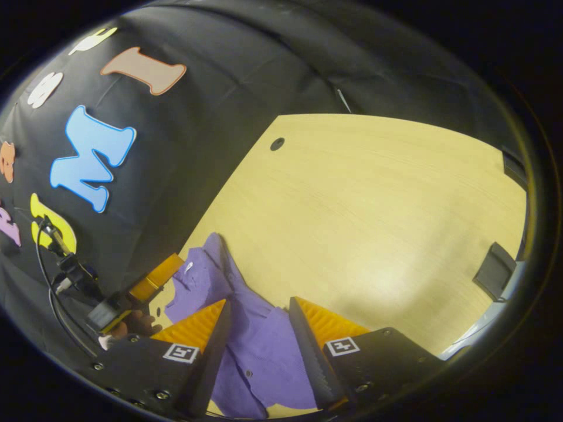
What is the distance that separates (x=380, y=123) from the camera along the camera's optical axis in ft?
0.943

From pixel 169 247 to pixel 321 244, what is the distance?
63.7cm

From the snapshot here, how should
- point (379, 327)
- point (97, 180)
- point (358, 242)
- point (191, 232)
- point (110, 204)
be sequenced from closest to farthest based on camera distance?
point (379, 327)
point (358, 242)
point (97, 180)
point (110, 204)
point (191, 232)

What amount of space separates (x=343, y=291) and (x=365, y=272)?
0.125 ft

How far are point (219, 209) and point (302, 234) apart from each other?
0.370 m

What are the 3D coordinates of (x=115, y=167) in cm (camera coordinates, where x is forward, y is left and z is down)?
(41.5, 52.2, -16.7)

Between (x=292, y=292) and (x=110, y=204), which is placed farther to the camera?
(x=110, y=204)

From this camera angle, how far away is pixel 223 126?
559 mm

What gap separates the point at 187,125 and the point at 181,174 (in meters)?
0.192

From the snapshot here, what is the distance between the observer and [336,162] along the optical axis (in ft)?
1.082

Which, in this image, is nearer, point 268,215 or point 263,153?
point 268,215

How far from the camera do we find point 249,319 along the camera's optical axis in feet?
0.846

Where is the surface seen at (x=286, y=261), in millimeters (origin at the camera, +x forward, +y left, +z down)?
(298, -10, 92)

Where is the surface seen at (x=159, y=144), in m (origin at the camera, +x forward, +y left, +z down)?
(0.471, 0.375, -0.247)

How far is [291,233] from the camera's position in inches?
12.75

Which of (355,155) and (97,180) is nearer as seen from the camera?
(355,155)

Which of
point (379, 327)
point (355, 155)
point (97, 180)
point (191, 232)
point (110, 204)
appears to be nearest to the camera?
point (379, 327)

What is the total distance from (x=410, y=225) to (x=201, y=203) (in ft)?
2.098

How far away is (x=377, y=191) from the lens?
24.3 cm

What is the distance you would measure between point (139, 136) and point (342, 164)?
57.8cm

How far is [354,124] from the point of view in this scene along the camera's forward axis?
0.338m

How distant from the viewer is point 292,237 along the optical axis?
1.042 feet

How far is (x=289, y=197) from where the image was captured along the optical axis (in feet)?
1.240
